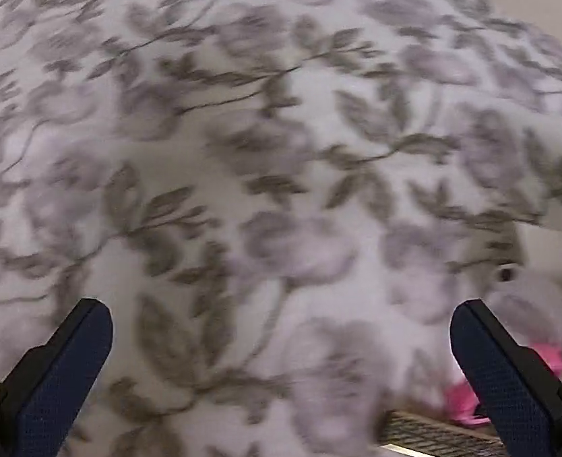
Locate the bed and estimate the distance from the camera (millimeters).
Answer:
(213,128), 268 millimeters

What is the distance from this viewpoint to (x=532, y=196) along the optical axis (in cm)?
25.5

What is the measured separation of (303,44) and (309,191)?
5.20 inches

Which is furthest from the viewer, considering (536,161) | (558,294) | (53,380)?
(536,161)

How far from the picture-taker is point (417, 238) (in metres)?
0.242

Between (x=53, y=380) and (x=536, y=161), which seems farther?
(x=536, y=161)

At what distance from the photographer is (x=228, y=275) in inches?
9.00

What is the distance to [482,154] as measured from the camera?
0.877 feet

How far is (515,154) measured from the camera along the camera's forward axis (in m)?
0.269

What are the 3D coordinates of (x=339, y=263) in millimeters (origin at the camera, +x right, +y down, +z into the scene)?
(33, 20, 234)

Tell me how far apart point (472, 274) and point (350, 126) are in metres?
0.127

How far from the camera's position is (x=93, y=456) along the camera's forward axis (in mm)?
183

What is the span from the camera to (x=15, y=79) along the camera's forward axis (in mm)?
284

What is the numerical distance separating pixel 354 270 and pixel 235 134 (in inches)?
4.59

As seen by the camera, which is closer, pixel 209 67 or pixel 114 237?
pixel 114 237

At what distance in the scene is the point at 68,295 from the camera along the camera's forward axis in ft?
0.715

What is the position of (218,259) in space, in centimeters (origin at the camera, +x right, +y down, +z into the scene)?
(-3.5, 1.8, 23.2)

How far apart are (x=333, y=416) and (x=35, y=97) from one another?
1.013ft
